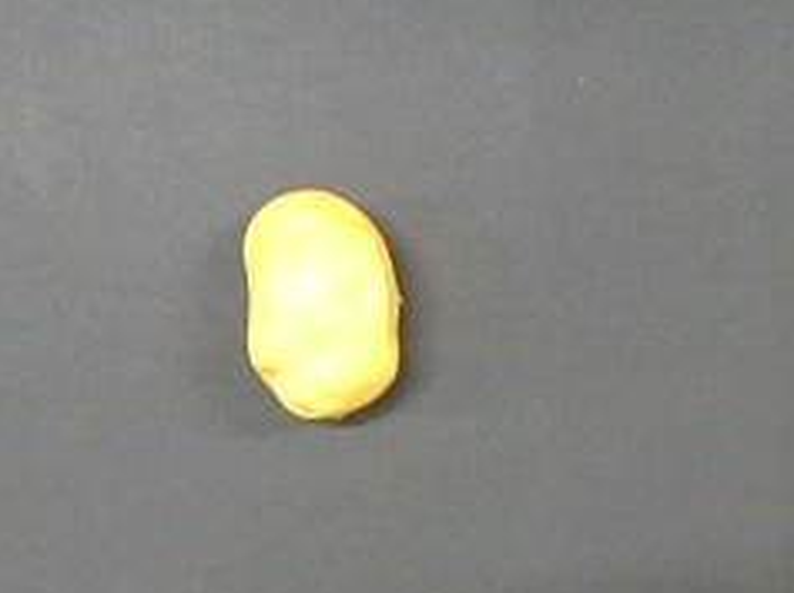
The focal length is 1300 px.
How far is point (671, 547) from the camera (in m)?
0.581
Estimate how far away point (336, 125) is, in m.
0.555
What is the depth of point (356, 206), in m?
0.560
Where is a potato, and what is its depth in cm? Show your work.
Location: (319, 269)
Edges: (319, 188), (328, 416)
Size in pixels = √((328 - 319)² + (416 - 188)²) = 228 px
Actual size ≈ 9.2 cm
Distance = focal length · actual size / size in pixels = 1300 · 9.2 / 228 = 52.5 cm
